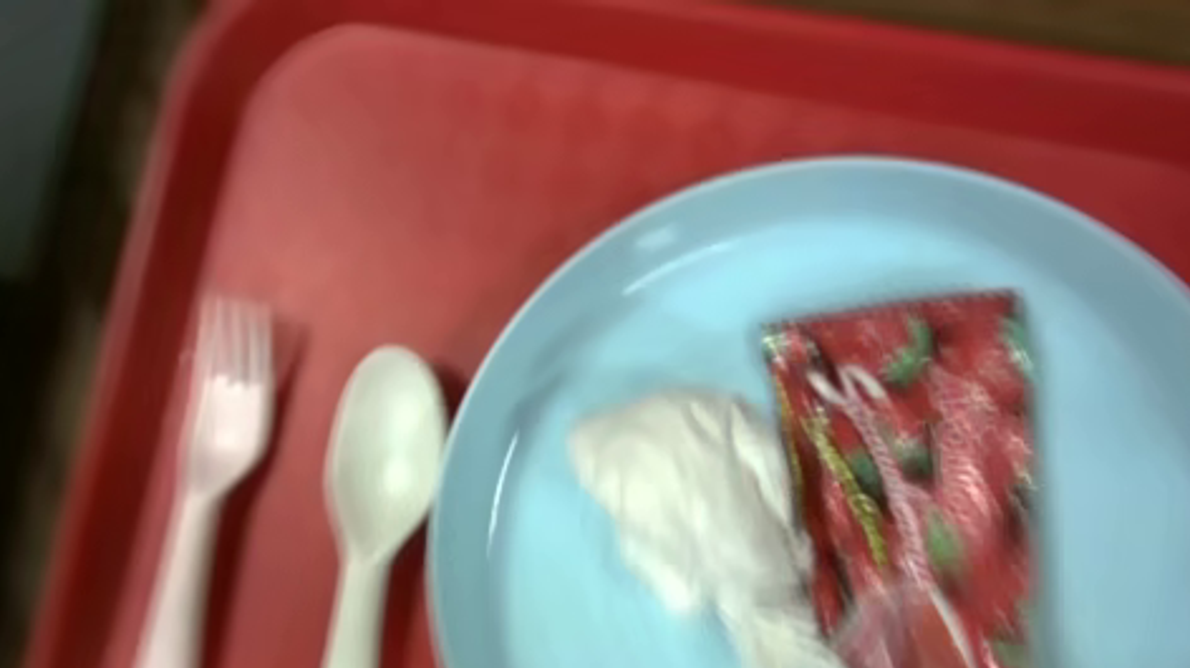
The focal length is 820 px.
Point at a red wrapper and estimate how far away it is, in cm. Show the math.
Location: (901, 376)
Edge pixels: (818, 615), (1032, 578)
Size in pixels = √((1032 − 818)² + (615 − 578)²) = 217 px
Real size ≈ 4.8 cm
Depth = focal length × real size / size in pixels = 820 × 4.8 / 217 = 18.1 cm
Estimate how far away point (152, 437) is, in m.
0.247
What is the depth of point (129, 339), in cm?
23.9
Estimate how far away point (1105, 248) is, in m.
0.178
